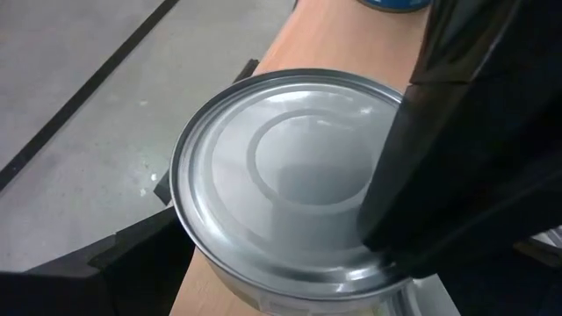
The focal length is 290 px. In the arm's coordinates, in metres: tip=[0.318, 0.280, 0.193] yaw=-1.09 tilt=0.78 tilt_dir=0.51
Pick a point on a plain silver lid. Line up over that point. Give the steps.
Plain silver lid: at (281, 167)
Going straight down, the gripper lands at: (309, 210)
Offset right in the image ≈ -0.010 m
Offset up in the image ≈ 0.006 m
Image right, in the arm's axes = (cos(yaw), sin(yaw)) = (cos(-1.09), sin(-1.09)) = (0.462, -0.887)
Image up, in the arm's axes = (-sin(yaw), cos(yaw)) = (0.887, 0.462)
Move = offset right × image right + offset up × image up = -0.010 × (0.462, -0.887) + 0.006 × (0.887, 0.462) = (0.001, 0.012) m
Goal = tip + move = (0.318, 0.280) + (0.001, 0.012) = (0.319, 0.292) m
Length of the move = √(0.001² + 0.012²) = 0.012 m
Lined up before the move (within 0.02 m)? 0.012 < 0.02, so yes
